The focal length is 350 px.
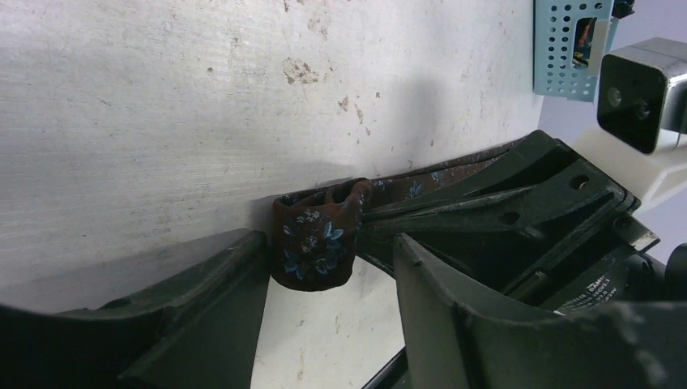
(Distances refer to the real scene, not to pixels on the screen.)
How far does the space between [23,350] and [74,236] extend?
73 millimetres

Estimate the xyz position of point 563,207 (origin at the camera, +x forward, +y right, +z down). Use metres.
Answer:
(0.151, 0.097, 0.004)

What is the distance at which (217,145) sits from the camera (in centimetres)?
13.1

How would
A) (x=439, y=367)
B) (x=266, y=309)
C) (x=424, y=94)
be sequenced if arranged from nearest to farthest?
(x=439, y=367) → (x=266, y=309) → (x=424, y=94)

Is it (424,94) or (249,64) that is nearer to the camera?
(249,64)

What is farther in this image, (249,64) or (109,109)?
(249,64)

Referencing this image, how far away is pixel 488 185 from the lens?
18.3cm

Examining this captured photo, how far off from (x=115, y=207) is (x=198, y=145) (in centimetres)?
3.4

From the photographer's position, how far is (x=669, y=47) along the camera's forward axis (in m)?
0.152

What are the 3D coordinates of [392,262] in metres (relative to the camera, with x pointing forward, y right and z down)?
(0.182, 0.026, 0.033)

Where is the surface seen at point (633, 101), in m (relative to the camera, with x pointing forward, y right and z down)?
(0.159, 0.134, -0.045)

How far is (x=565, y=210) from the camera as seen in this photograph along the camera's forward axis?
0.150 m

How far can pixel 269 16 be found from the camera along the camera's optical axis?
5.37 inches

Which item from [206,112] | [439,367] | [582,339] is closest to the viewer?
[582,339]

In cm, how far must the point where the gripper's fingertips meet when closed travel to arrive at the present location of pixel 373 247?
3.6

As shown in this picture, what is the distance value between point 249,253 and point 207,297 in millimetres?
35

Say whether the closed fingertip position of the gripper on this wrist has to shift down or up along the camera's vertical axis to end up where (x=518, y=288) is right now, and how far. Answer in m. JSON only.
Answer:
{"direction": "down", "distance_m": 0.027}

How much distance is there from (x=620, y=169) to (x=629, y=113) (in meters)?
0.027

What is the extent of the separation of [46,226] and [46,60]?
0.142 ft

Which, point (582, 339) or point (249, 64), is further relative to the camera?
point (249, 64)

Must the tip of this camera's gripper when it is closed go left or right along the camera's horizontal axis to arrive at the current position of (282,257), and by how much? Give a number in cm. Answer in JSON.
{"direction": "left", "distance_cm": 1.8}

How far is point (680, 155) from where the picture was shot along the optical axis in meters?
0.152

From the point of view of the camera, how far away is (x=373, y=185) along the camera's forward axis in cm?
20.6

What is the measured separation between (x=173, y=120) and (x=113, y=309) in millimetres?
68

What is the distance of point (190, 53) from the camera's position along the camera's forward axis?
11.5 centimetres

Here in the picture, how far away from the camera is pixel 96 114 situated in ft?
0.321

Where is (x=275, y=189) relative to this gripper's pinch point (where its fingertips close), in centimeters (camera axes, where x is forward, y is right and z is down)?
(1.0, -2.5, -2.1)
